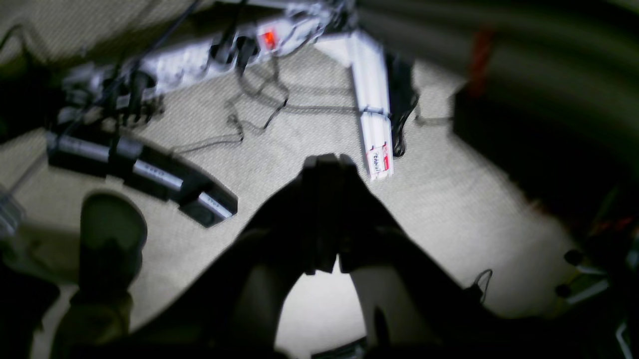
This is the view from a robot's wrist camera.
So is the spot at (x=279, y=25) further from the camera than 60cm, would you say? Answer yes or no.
No

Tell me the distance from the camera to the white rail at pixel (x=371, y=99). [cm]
Approximately 55.2cm

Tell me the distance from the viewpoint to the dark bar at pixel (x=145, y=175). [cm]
Approximately 48.5cm

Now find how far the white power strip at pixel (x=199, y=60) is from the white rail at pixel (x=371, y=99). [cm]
Approximately 32.0cm

